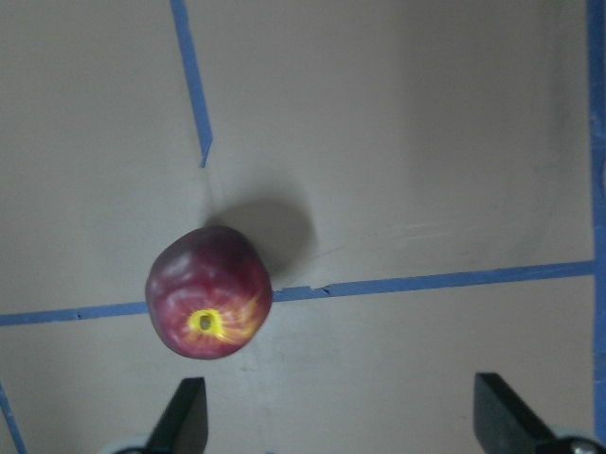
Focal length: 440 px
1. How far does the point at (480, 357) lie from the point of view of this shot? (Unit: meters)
That's 0.307 meters.
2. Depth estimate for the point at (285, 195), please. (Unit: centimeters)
29.7 centimeters or so.
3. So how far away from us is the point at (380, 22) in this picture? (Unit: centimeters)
26.0 centimeters.
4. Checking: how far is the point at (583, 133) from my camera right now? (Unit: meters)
0.260 meters or so.
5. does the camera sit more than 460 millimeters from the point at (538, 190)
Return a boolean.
false
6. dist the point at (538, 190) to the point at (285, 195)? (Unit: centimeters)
My estimate is 15.9 centimeters.
